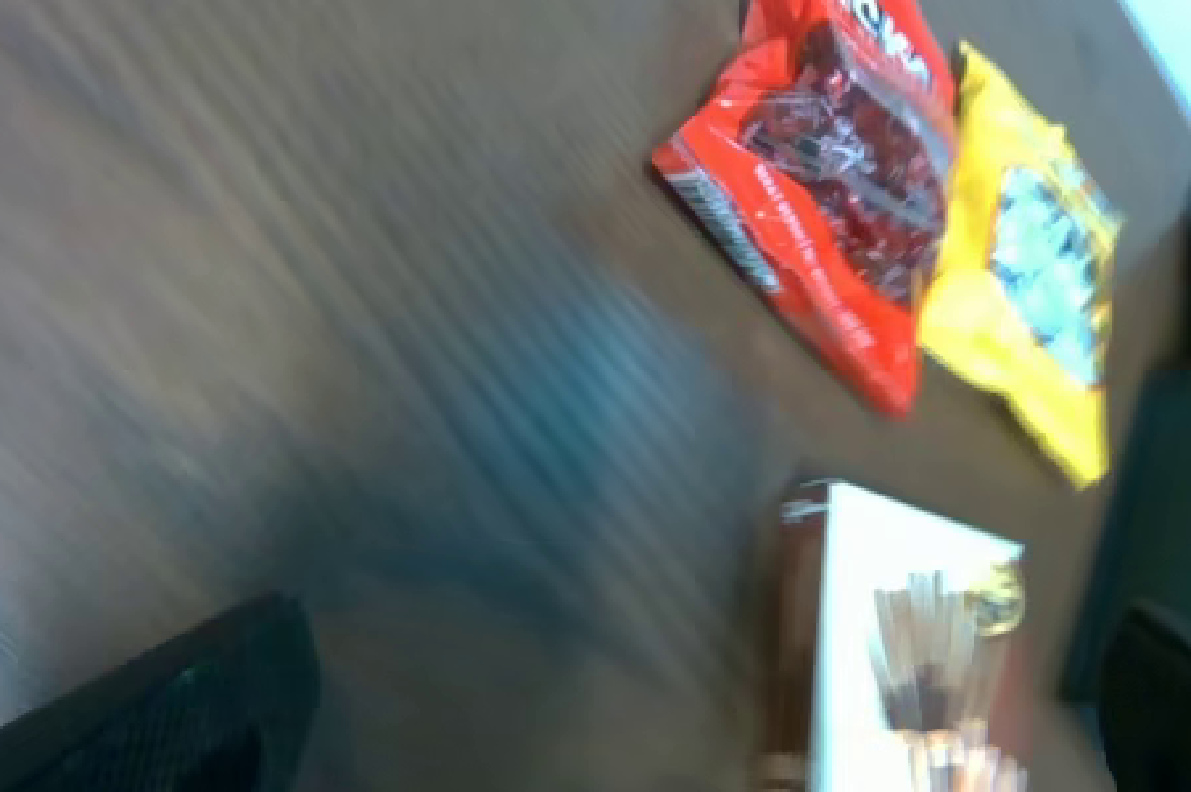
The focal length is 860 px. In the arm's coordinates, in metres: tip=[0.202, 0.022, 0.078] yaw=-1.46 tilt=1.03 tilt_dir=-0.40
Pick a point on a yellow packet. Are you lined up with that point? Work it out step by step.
Yellow packet: pixel (1015, 326)
Spot straight below the gripper: (386, 656)
Error right in the picture ~ 0.188 m
Error up in the picture ~ 0.109 m
Picture right, in the arm's axes = (cos(yaw), sin(yaw)) = (cos(-1.46), sin(-1.46)) = (0.111, -0.994)
Picture up, in the arm's axes = (-sin(yaw), cos(yaw)) = (0.994, 0.111)
Move = error right * picture right + error up * picture up = 0.188 * (0.111, -0.994) + 0.109 * (0.994, 0.111) = (0.129, -0.175) m
Target = tip + move = (0.202, 0.022) + (0.129, -0.175) = (0.331, -0.153) m
Distance to move = sqrt(0.129**2 + (-0.175)**2) = 0.217 m
Lined up (within 0.02 m)? 0.217 >= 0.02, so no
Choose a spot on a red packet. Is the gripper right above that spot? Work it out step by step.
Red packet: pixel (809, 162)
Spot straight below the gripper: (386, 656)
Error right in the picture ~ 0.085 m
Error up in the picture ~ 0.127 m
Picture right, in the arm's axes = (cos(yaw), sin(yaw)) = (cos(-1.46), sin(-1.46)) = (0.111, -0.994)
Picture up, in the arm's axes = (-sin(yaw), cos(yaw)) = (0.994, 0.111)
Move = error right * picture right + error up * picture up = 0.085 * (0.111, -0.994) + 0.127 * (0.994, 0.111) = (0.136, -0.070) m
Target = tip + move = (0.202, 0.022) + (0.136, -0.070) = (0.338, -0.048) m
Distance to move = sqrt(0.136**2 + (-0.070)**2) = 0.153 m
Lined up (within 0.02 m)? 0.153 >= 0.02, so no
